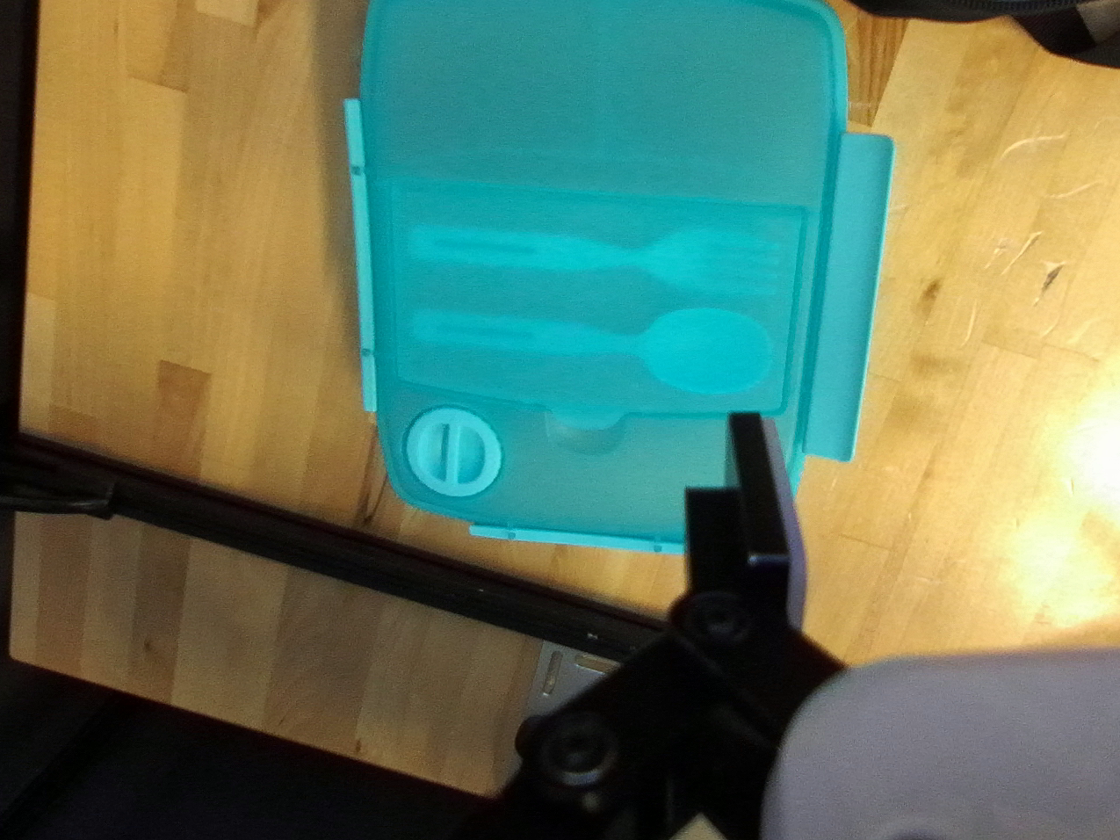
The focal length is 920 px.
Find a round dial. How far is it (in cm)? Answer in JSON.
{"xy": [455, 453], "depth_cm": 39.6}
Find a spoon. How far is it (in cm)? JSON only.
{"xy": [708, 348], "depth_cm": 37.0}
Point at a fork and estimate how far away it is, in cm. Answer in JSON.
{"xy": [603, 250], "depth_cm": 36.1}
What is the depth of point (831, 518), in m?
0.476
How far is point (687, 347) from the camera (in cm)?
37.1
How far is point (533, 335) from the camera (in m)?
0.376
